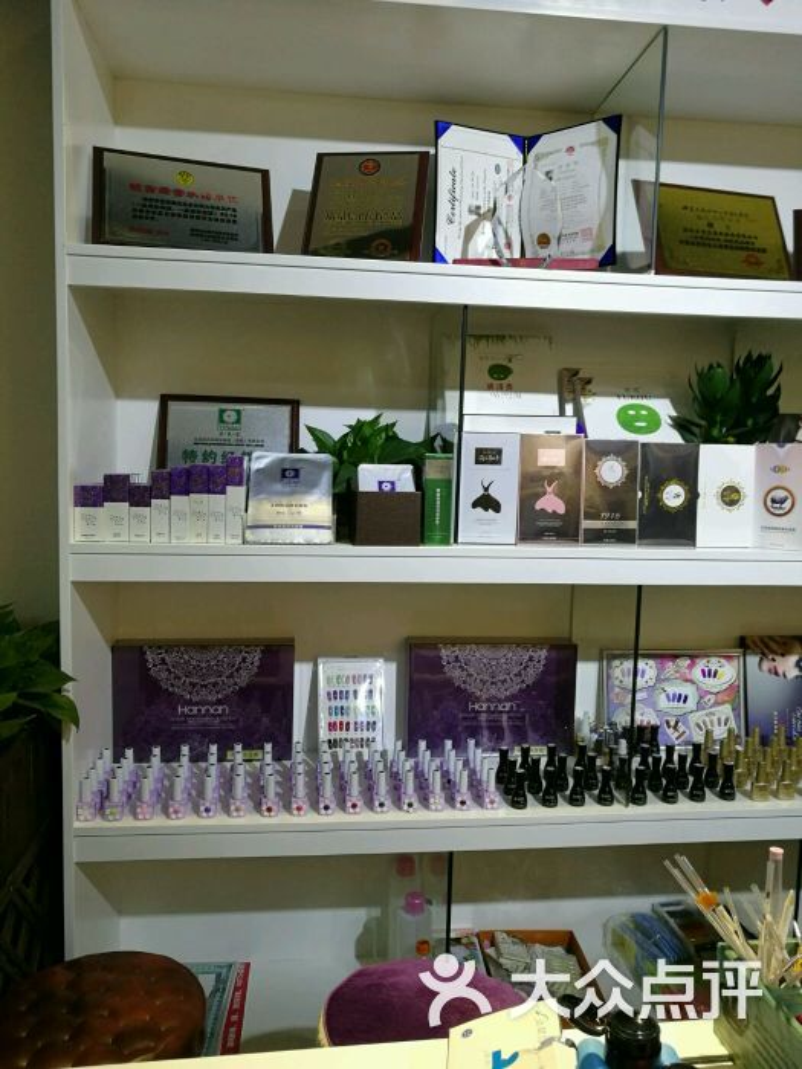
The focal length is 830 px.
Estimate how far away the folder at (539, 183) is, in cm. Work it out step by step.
Endpoints: (435, 189), (617, 189)
True size ≈ 38.9 cm
Size in the image = 617 - 435 = 182 px
Distance = focal length · true size / size in the image = 830 · 38.9 / 182 = 177.4 cm
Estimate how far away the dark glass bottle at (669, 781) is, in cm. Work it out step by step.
Endpoints: (669, 763), (669, 804)
True size ≈ 7.7 cm
Size in the image = 804 - 763 = 41 px
Distance = focal length · true size / size in the image = 830 · 7.7 / 41 = 155.9 cm
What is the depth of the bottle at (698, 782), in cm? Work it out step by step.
Endpoints: (697, 762), (697, 802)
True size ≈ 7.6 cm
Size in the image = 802 - 762 = 40 px
Distance = focal length · true size / size in the image = 830 · 7.6 / 40 = 157.7 cm
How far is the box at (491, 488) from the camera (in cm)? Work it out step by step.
Endpoints: (491, 432), (485, 545)
True size ≈ 20.3 cm
Size in the image = √((491 - 485)² + (545 - 432)²) = 113 px
Distance = focal length · true size / size in the image = 830 · 20.3 / 113 = 149.1 cm
